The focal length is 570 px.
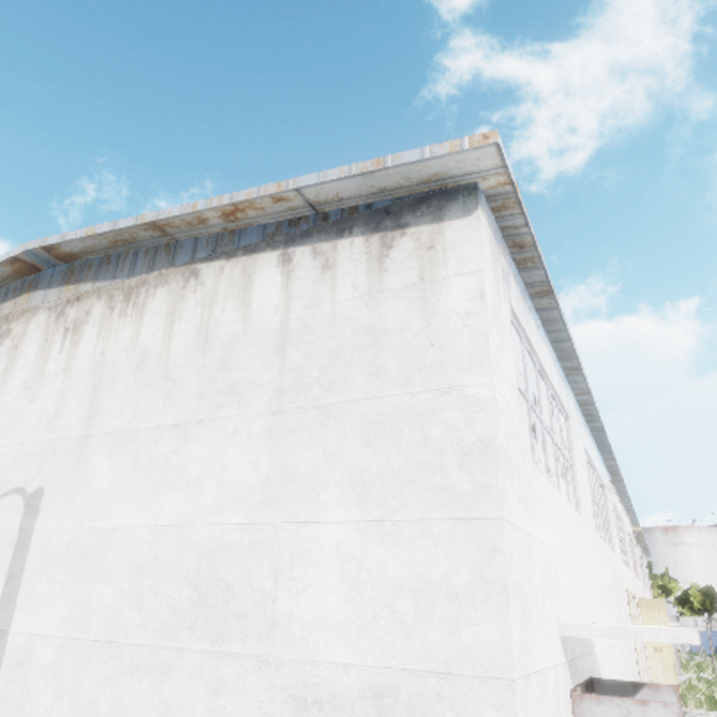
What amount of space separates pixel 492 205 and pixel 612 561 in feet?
42.7

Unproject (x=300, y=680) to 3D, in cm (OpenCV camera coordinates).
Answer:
(-59, 320, 584)

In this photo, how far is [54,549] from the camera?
26.3 feet

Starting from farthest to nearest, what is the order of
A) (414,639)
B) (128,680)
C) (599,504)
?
(599,504)
(128,680)
(414,639)

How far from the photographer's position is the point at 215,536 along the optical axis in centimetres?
690

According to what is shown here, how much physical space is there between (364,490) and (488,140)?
416 cm

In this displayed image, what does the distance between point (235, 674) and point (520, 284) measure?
21.7ft

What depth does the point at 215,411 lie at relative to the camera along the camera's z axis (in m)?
7.63

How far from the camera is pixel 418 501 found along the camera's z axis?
19.6 feet

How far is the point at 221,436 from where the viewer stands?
7433 millimetres

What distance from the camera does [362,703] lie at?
5499 millimetres

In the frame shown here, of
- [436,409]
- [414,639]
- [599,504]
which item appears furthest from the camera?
[599,504]

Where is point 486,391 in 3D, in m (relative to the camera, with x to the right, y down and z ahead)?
(1.34, 0.33, 6.07)

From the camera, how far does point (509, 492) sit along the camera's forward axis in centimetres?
604

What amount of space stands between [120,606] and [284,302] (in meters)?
4.37

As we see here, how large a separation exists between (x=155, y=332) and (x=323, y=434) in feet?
12.0

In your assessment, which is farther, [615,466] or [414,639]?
[615,466]

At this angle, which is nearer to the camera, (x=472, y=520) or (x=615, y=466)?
(x=472, y=520)

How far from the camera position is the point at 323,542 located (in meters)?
6.26

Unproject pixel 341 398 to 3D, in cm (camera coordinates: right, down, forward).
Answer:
(-21, 46, 683)

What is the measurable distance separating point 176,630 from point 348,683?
7.44 ft

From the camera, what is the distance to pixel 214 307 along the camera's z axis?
330 inches

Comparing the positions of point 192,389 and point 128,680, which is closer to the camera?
point 128,680
